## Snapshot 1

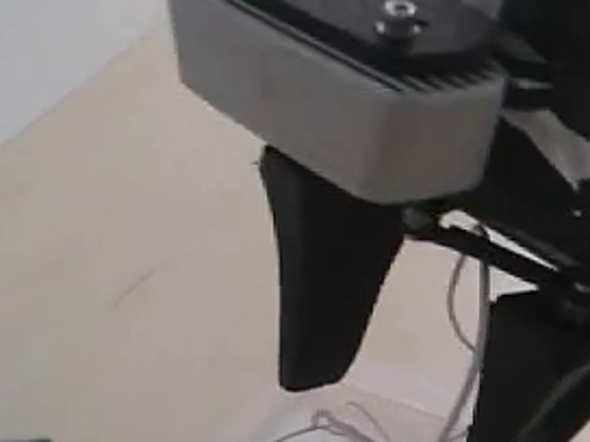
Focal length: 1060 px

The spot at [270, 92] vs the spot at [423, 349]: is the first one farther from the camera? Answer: no
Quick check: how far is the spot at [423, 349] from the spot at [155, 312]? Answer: 12cm
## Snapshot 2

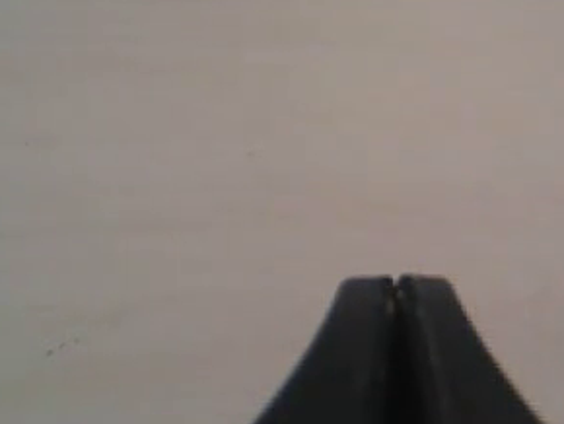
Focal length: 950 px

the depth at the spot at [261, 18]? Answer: 63cm
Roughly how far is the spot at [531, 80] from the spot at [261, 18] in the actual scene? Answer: 18cm
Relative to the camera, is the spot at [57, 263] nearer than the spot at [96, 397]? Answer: no
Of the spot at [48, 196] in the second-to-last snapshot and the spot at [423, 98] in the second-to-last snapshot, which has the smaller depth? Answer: the spot at [423, 98] in the second-to-last snapshot
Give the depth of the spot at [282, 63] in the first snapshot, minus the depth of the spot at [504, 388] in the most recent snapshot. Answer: 7cm
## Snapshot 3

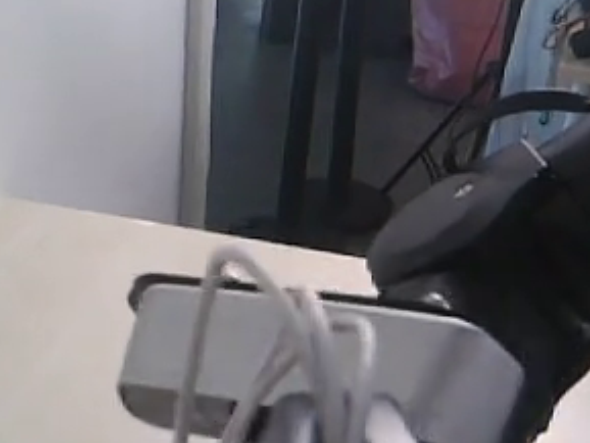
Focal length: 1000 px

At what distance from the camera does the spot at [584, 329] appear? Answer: 31cm
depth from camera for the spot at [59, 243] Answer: 93cm
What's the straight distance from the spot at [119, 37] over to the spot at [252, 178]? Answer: 166cm
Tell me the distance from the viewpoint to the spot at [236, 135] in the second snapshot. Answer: 52cm
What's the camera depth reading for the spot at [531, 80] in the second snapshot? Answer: 59cm
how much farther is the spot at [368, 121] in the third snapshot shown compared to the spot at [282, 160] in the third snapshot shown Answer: 69cm
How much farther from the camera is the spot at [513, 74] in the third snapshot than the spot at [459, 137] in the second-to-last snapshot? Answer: 185cm
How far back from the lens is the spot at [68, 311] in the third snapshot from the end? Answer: 49cm
